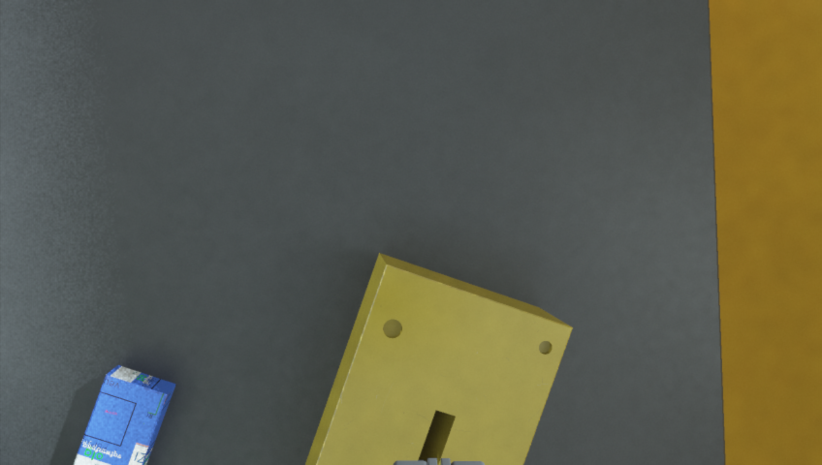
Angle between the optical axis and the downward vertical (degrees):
7
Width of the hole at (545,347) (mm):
6
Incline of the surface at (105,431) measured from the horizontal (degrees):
0
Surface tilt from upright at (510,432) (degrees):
90
